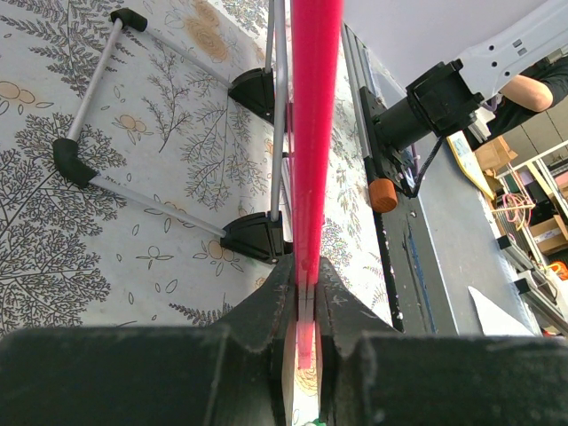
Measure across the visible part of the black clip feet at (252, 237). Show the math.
Physical span ≈ 3.9 cm
Opposite edges: (225, 236), (283, 239)
Span in the image = √((283 − 225)² + (239 − 236)²) = 58 px
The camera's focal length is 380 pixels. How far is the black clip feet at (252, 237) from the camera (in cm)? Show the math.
Depth = focal length × physical span ÷ span in the image = 380 × 3.9 ÷ 58 = 25.6 cm
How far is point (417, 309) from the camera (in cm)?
40.8
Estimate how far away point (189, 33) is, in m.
0.327
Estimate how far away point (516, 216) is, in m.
3.778
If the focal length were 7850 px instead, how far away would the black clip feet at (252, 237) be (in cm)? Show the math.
Depth = focal length × physical span ÷ span in the image = 7850 × 3.9 ÷ 58 = 527.8 cm
